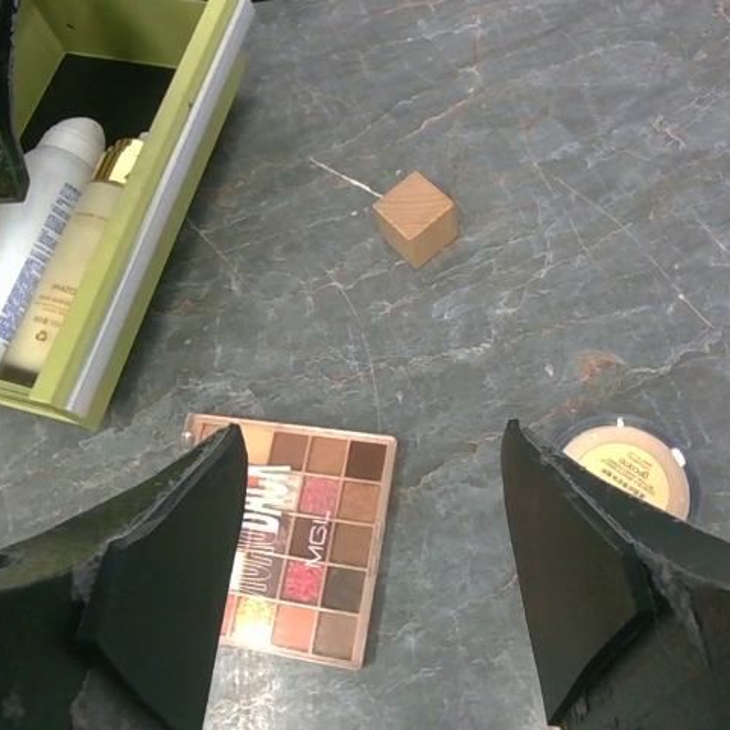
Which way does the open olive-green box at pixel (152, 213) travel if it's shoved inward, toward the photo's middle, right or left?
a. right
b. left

a

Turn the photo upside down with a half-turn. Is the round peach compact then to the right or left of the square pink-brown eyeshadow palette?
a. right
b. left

b

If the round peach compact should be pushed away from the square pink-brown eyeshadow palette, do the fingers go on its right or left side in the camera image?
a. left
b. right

a

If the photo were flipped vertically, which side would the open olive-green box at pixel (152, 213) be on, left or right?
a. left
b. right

a

